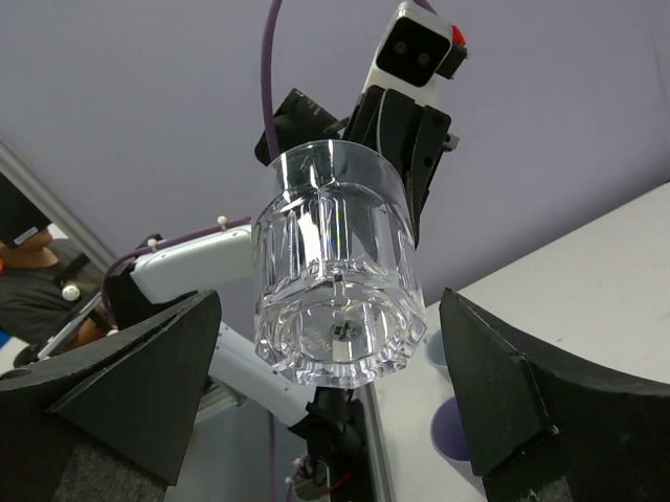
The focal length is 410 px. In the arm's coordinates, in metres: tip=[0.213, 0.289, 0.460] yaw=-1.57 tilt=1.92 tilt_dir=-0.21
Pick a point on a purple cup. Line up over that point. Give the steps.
Purple cup: pixel (447, 434)
Spot straight below the gripper: (332, 305)
Error right in the picture ≈ -0.053 m, ignoring height (the point only appears right of the landing spot because of the viewpoint)
Error up in the picture ≈ 0.201 m, ignoring height (the point only appears below the landing spot because of the viewpoint)
Picture right, in the arm's axes = (cos(yaw), sin(yaw)) = (cos(-1.57), sin(-1.57)) = (0.001, -1.000)
Picture up, in the arm's axes = (-sin(yaw), cos(yaw)) = (1.000, 0.001)
Move = error right × picture right + error up × picture up = -0.053 × (0.001, -1.000) + 0.201 × (1.000, 0.001) = (0.201, 0.053) m
New position = tip + move = (0.213, 0.289) + (0.201, 0.053) = (0.414, 0.342) m
Length of the move = √(0.201² + 0.053²) = 0.208 m
Lined up to begin with (within 0.02 m)? 0.208 ≥ 0.02, so no
